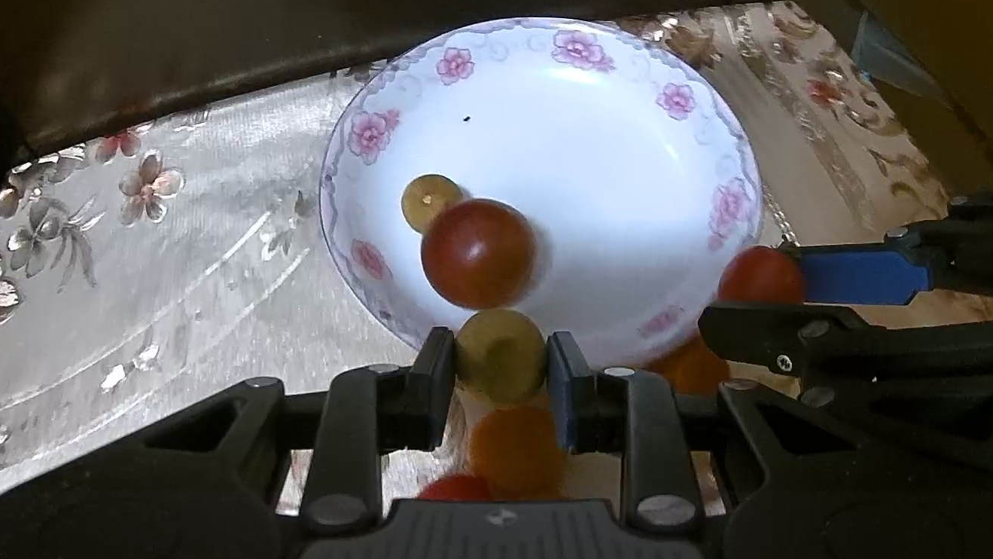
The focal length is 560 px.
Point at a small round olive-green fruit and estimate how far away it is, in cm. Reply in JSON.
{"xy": [501, 347], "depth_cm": 13.8}
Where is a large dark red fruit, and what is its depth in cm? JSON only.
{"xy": [476, 252], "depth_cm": 19.2}
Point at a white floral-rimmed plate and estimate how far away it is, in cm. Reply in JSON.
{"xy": [631, 170], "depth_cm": 25.3}
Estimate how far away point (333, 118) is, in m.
0.27
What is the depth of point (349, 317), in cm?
22.3
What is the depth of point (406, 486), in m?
0.18
